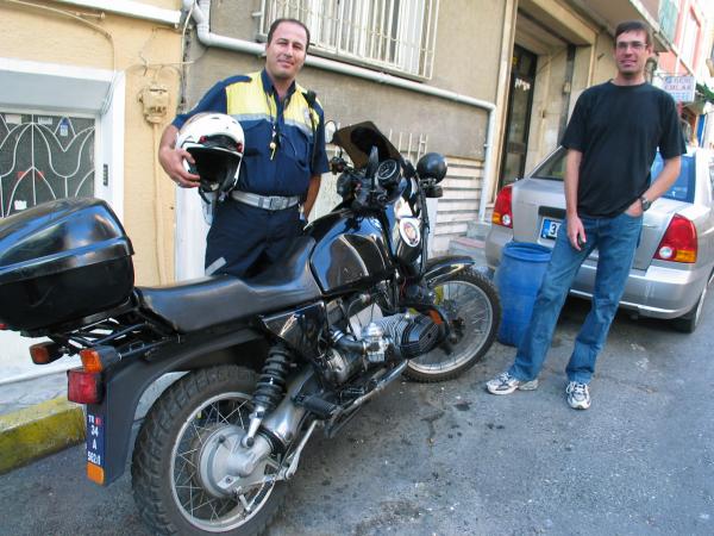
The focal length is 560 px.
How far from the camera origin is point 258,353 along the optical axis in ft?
7.46

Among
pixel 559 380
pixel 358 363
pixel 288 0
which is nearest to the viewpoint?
pixel 358 363

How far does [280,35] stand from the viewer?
2494 mm

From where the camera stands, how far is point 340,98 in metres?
5.07

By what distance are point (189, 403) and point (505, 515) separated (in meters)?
1.39

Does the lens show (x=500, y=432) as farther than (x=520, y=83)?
No

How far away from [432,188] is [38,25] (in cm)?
241

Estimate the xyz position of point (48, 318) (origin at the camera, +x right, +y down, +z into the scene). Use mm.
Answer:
(-855, 140, 1544)

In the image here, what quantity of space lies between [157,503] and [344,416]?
843 millimetres

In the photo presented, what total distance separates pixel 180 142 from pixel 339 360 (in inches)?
41.9

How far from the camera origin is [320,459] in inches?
105

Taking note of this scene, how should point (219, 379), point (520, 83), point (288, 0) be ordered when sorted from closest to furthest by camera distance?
1. point (219, 379)
2. point (288, 0)
3. point (520, 83)

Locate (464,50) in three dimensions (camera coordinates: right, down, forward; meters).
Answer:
(1.26, -2.54, 6.53)

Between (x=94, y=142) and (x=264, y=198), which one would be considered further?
(x=94, y=142)

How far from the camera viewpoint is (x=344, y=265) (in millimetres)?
2371

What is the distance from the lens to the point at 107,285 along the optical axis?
1614 mm

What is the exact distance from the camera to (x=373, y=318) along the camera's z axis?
2658mm

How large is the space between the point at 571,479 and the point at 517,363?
916 mm

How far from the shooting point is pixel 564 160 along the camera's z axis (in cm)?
461

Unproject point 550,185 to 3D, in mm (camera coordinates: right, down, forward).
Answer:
(1514, -648, 4367)

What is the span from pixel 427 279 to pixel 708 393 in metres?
1.99

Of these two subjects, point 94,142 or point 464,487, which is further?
point 94,142

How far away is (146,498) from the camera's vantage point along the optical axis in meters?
1.80
